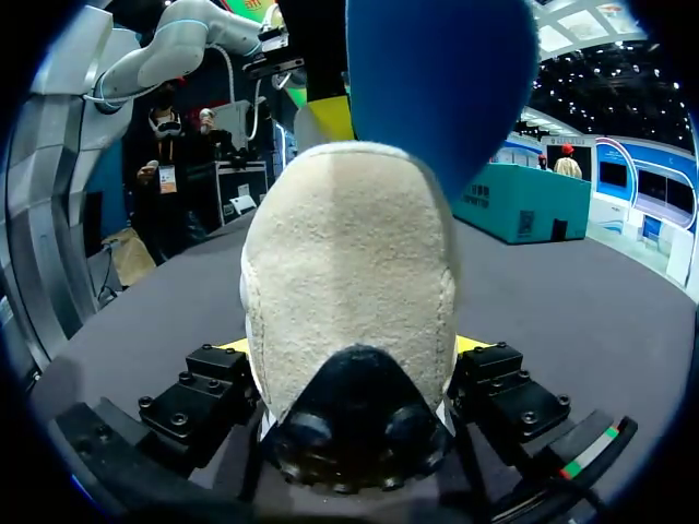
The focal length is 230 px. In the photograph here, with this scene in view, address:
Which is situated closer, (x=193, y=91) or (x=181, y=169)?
(x=181, y=169)

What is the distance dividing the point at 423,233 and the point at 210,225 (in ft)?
6.503

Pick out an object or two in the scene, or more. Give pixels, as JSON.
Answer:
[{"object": "blue underside", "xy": [436, 76]}]

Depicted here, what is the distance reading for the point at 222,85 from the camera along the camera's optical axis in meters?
3.510

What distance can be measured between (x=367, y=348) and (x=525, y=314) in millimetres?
195

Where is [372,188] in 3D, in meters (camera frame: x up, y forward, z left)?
(0.015, 0.054, -0.004)

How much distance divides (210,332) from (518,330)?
26.0cm

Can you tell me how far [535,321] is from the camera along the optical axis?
0.153 metres

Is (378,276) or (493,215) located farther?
(493,215)

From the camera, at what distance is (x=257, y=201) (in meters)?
2.382

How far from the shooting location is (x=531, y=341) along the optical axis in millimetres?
133

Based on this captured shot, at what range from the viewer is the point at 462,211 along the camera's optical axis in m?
0.509

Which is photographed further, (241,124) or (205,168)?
(241,124)

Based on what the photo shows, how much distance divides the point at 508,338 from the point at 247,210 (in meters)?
2.316

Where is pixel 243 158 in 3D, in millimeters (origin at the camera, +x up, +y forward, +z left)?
(937, 2028, 1130)

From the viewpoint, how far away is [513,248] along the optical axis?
0.326m

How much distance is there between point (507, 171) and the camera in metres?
0.325

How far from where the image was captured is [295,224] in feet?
0.180
